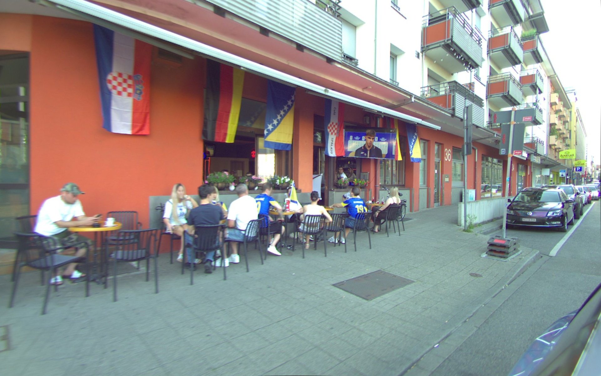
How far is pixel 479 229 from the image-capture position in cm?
1010

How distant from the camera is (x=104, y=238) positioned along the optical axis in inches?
174

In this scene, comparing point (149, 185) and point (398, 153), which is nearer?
point (149, 185)

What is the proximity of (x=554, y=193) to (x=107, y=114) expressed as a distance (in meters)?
15.1

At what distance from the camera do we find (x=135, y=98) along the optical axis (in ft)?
16.8

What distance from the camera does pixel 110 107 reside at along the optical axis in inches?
198

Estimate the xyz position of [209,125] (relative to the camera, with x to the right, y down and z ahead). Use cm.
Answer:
(-169, -110, 606)

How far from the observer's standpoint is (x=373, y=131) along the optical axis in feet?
32.5

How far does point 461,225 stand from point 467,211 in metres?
0.77

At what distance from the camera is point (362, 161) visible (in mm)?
10631

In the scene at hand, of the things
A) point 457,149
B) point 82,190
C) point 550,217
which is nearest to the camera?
point 82,190

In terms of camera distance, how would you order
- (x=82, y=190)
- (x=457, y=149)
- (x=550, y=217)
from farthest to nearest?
(x=457, y=149)
(x=550, y=217)
(x=82, y=190)

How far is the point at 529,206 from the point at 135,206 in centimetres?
1200

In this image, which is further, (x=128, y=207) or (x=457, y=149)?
(x=457, y=149)

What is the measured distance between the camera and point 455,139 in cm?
1605

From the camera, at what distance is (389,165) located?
12.8 metres

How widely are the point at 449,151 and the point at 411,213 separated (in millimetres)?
5328

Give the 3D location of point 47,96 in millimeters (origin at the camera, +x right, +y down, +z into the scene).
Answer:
(-3912, -1329, 4886)

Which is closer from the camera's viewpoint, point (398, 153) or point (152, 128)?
point (152, 128)

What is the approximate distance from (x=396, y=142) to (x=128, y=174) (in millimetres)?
8568

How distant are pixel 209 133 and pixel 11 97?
3.08 meters

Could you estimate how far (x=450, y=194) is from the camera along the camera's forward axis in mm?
15640

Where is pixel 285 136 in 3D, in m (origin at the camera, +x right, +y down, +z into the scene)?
(-0.27, -1.09, 7.35)
